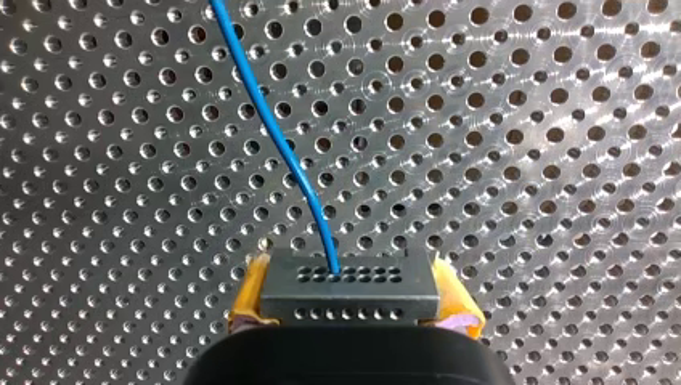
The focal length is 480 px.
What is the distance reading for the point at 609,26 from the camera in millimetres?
228

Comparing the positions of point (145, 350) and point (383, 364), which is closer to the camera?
point (383, 364)

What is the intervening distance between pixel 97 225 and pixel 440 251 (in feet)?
0.683

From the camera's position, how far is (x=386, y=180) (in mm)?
268

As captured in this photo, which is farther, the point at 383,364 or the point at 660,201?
the point at 660,201

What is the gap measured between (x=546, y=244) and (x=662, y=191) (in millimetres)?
63

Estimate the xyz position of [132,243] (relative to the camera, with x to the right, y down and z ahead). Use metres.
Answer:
(-0.130, 0.023, 0.300)

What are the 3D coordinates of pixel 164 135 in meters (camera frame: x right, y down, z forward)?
(-0.100, -0.040, 0.273)

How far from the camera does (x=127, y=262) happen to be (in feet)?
1.010

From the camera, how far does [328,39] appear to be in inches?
9.56

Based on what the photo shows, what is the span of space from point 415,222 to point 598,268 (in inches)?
4.18

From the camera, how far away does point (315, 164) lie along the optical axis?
268 millimetres

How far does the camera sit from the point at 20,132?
10.97 inches

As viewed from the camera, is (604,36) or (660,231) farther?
(660,231)

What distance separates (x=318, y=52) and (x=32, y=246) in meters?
0.220

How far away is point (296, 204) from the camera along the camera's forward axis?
279 millimetres

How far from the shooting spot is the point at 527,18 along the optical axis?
0.232 m

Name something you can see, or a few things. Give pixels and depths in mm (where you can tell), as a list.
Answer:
- grey connector (349,294): 111 mm
- blue cable (277,140)
